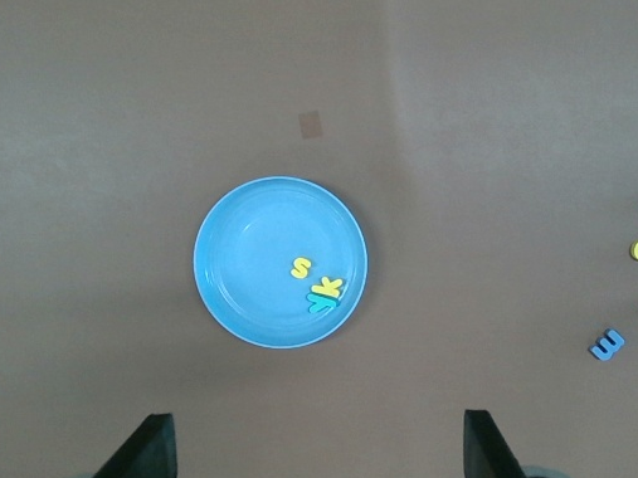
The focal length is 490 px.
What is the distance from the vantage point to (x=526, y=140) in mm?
548

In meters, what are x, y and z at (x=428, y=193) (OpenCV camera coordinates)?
(0.128, -0.054, 0.562)

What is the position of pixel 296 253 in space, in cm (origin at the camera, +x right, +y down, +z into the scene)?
(-2.5, 1.7, 57.6)

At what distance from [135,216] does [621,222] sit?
57.3 cm

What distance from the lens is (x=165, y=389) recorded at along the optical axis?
606mm

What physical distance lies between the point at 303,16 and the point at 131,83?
213 millimetres

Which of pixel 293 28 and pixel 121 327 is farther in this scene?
pixel 121 327

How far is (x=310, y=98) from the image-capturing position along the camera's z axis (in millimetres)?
561

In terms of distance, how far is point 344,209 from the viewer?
0.549 meters

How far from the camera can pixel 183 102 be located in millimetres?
572

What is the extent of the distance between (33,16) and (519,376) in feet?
2.317

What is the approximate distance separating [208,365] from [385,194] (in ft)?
0.972

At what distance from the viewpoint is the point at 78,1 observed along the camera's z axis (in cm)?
56.9

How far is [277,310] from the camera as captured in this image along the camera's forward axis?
0.583 m

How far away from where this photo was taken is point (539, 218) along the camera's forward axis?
0.555 meters

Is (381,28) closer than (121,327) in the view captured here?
Yes

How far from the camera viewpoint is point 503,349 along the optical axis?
57.2 centimetres

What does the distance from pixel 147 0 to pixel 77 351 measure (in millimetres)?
422

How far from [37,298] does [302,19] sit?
456 millimetres

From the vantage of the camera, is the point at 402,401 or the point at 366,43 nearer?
the point at 366,43

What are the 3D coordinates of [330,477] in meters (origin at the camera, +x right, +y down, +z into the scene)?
(0.015, 0.295, 0.602)
